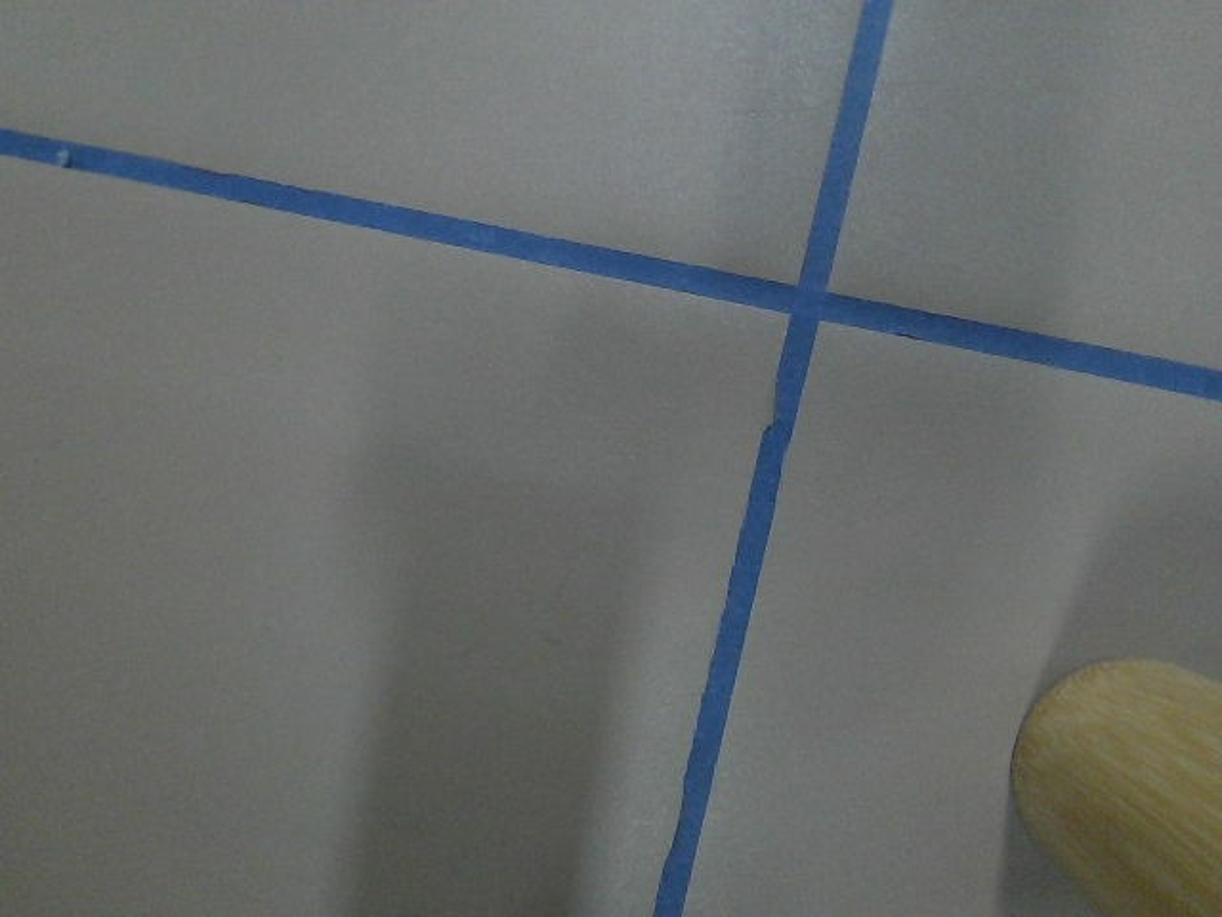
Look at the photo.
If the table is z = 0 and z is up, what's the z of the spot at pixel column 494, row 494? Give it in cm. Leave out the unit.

0.0

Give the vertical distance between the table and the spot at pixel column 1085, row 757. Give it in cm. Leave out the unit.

4.3

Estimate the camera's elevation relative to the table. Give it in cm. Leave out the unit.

31.9

